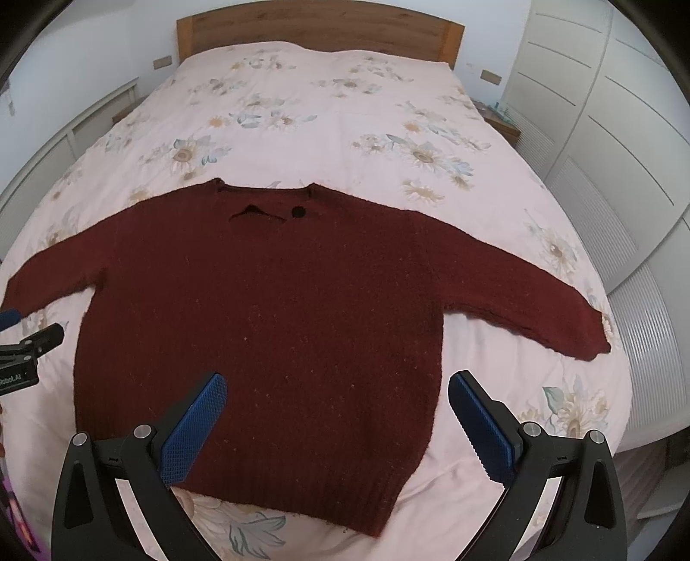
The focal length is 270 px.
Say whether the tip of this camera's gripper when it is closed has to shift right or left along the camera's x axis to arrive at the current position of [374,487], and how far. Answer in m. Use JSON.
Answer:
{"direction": "right", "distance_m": 0.031}

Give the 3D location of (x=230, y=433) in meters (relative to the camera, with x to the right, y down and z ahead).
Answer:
(-0.111, 0.139, 0.226)

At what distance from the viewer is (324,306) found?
0.309m

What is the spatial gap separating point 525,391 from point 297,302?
322mm

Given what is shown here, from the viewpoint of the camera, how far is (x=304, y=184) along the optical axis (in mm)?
434

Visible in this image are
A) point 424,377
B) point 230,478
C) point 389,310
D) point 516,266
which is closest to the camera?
point 230,478

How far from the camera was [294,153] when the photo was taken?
49.1 cm

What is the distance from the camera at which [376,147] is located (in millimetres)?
534

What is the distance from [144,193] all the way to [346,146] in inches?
17.47

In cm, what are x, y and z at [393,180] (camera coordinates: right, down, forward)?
(10.0, -21.6, 46.6)

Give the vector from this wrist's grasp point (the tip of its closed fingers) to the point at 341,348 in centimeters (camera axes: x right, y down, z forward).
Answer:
(0.0, 2.1, 15.7)

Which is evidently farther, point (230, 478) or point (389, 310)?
point (389, 310)

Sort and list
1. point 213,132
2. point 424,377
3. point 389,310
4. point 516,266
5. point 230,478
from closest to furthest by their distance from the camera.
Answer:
point 230,478 < point 424,377 < point 389,310 < point 516,266 < point 213,132

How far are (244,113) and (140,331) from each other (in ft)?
2.231

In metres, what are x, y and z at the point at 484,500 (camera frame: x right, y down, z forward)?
(0.166, 0.238, 0.204)

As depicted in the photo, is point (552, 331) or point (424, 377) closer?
point (424, 377)

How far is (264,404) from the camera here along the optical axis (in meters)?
0.247

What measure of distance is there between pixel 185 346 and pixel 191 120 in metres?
0.740

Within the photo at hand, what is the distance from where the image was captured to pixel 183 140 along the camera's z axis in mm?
521

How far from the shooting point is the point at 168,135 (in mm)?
541

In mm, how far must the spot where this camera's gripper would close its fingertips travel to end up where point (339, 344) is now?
160

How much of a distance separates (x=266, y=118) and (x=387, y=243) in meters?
0.548

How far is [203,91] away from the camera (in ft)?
2.454

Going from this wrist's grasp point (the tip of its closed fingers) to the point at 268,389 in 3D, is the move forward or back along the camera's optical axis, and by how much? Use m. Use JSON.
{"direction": "forward", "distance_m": 0.126}

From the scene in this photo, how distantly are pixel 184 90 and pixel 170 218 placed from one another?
0.976 meters

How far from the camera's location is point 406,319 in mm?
308
